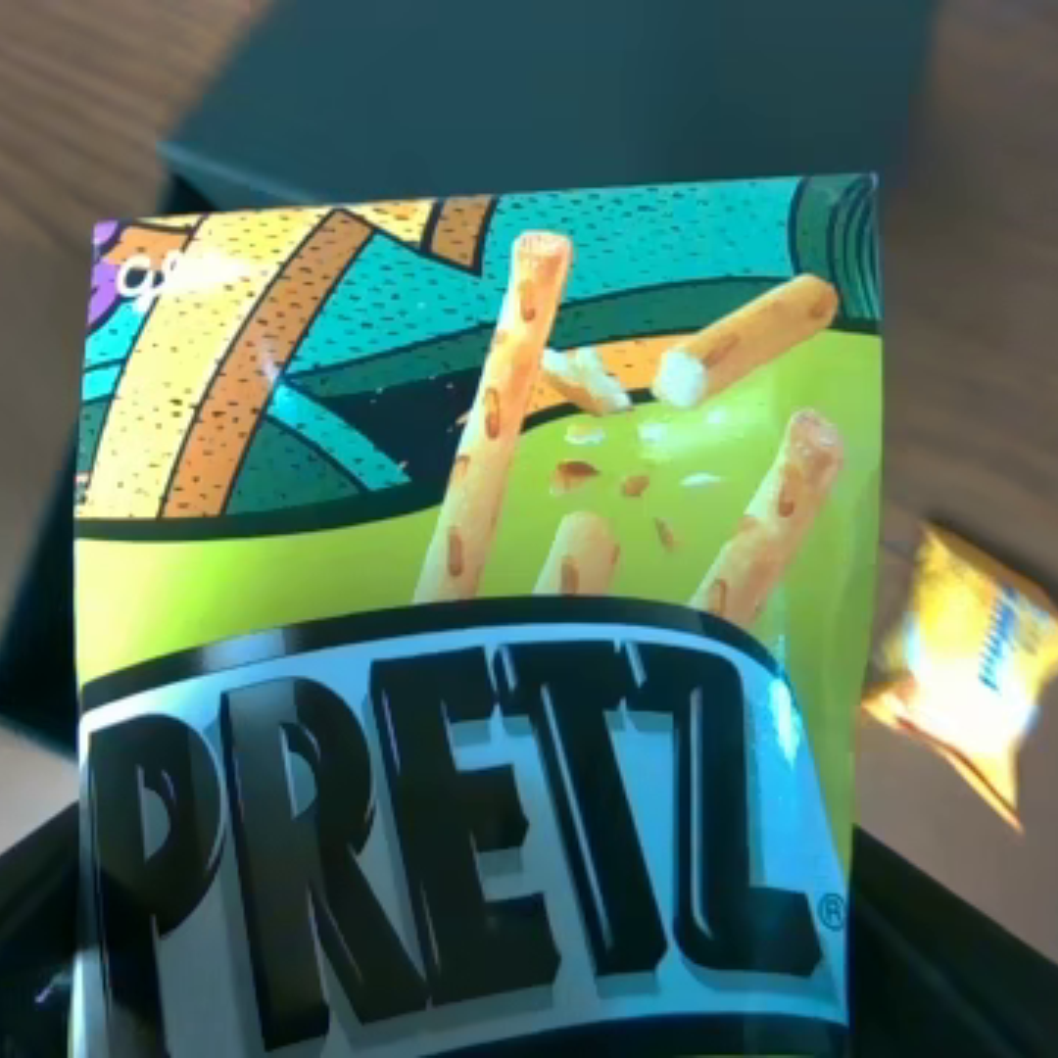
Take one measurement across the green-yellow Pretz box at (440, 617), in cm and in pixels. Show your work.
Physical size ≈ 6.9 cm
Opposite edges: (77, 617), (868, 617)
Apparent size = 868 - 77 = 791 px
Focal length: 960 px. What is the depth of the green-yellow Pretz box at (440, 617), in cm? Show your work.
Depth = focal length × physical size / apparent size = 960 × 6.9 / 791 = 8.4 cm
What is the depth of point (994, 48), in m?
0.319
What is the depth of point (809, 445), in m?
0.083
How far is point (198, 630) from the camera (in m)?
0.082
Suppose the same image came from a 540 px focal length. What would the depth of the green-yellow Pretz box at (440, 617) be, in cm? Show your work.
Depth = focal length × physical size / apparent size = 540 × 6.9 / 791 = 4.7 cm
